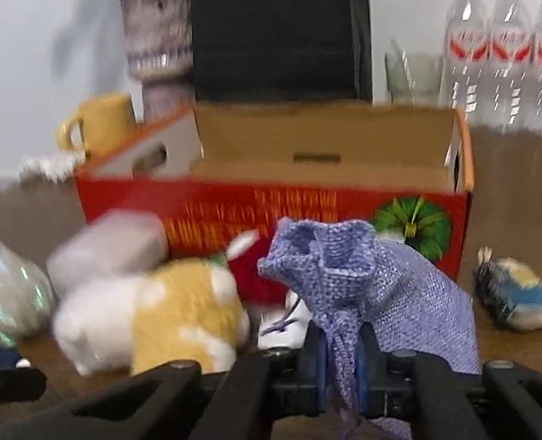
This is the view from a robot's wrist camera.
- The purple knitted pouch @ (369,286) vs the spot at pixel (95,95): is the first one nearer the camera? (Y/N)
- Y
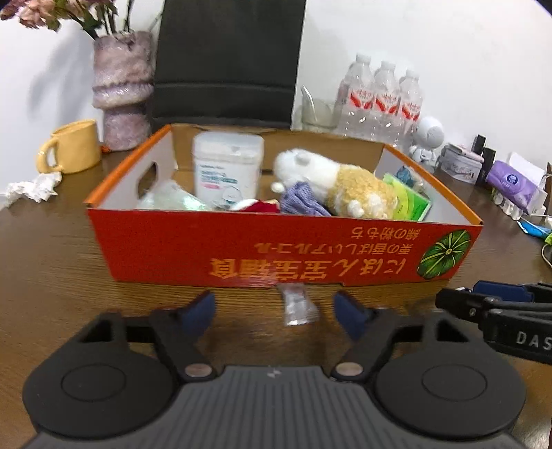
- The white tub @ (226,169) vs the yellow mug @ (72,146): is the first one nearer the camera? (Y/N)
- Y
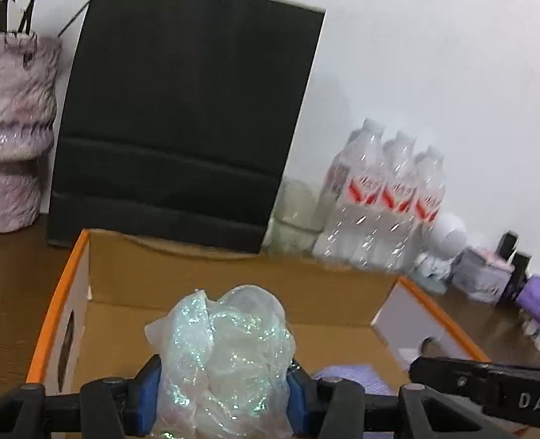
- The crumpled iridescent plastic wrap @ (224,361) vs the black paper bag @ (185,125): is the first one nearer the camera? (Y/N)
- Y
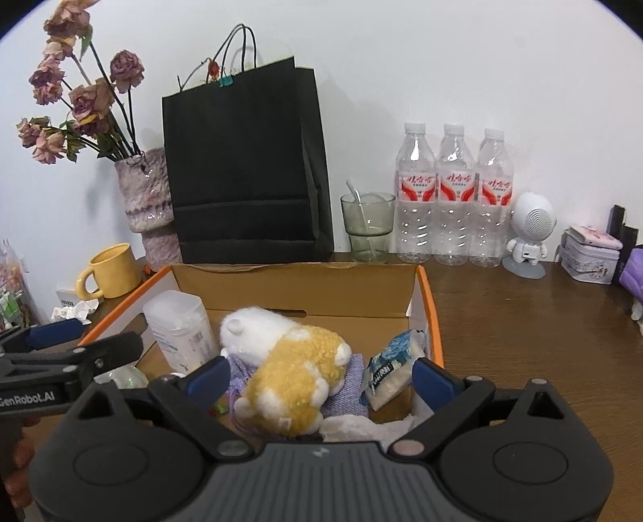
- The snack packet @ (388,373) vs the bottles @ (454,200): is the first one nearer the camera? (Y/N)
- Y
